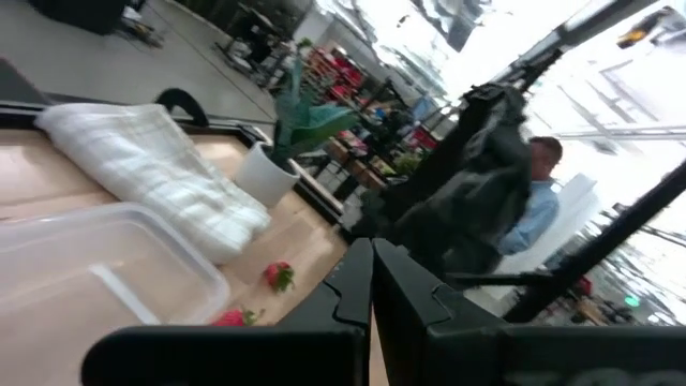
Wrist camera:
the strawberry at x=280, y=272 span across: 3.4 cm
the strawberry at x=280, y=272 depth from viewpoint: 44.6 cm
